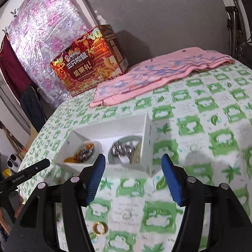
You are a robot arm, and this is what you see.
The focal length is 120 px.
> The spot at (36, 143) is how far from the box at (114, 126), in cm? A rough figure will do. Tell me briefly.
The distance is about 47 cm.
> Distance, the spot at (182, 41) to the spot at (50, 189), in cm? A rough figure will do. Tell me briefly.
I get 76 cm.
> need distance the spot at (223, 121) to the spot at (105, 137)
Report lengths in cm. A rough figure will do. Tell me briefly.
Somewhere around 23 cm.
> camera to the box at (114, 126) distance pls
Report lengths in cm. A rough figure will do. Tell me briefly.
Close to 22 cm.
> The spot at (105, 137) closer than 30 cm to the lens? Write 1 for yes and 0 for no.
1
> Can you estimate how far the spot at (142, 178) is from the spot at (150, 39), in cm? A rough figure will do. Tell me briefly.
Around 69 cm, point to point.
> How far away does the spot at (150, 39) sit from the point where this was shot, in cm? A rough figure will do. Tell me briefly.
About 53 cm from the camera.
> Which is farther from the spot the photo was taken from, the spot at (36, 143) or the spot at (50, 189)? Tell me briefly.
The farther one is the spot at (36, 143).
